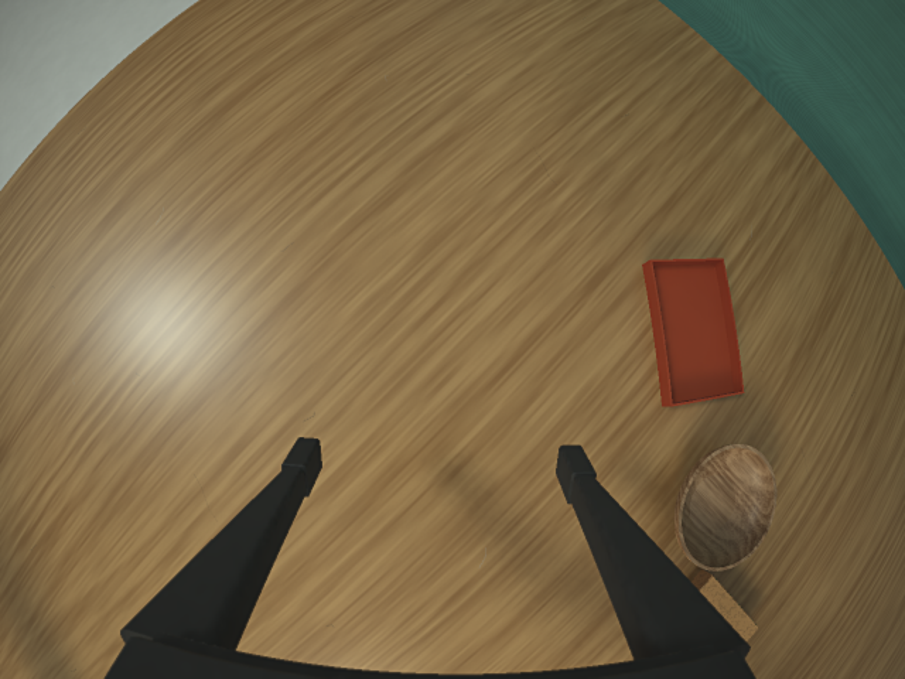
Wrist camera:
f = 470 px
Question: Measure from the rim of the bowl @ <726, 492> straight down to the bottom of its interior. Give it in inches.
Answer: 0.9

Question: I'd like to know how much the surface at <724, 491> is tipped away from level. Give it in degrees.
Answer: 0

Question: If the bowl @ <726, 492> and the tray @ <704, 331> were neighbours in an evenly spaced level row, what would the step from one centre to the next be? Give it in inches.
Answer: 4.9

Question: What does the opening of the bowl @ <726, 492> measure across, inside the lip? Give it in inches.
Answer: 3.3

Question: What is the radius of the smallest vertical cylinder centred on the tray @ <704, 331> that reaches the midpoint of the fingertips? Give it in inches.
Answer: 7.7

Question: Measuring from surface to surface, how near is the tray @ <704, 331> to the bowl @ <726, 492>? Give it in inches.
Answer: 1.3

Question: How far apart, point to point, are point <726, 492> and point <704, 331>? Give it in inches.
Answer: 4.7

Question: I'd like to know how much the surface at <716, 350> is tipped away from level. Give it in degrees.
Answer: 0

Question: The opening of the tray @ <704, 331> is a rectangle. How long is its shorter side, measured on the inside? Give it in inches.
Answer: 2.4

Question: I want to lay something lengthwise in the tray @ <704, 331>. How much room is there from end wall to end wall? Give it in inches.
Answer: 3.7

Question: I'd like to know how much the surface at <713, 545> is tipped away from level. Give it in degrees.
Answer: 31

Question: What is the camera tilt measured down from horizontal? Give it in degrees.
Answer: 81

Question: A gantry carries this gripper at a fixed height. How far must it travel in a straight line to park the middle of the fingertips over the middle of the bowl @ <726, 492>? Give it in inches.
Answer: 8.1

